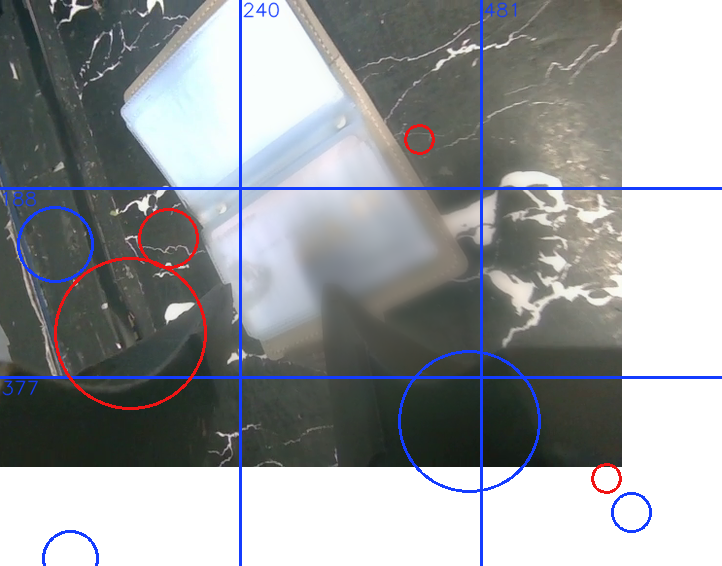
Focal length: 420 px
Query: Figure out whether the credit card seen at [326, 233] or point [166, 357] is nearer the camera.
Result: Point [166, 357]
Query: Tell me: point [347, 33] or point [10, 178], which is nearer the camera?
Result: Point [347, 33]
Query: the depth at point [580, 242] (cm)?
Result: 15.6 cm
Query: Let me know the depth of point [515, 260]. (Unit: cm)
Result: 16.5 cm
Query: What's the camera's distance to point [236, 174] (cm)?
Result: 19.2 cm
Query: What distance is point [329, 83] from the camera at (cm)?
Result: 17.3 cm
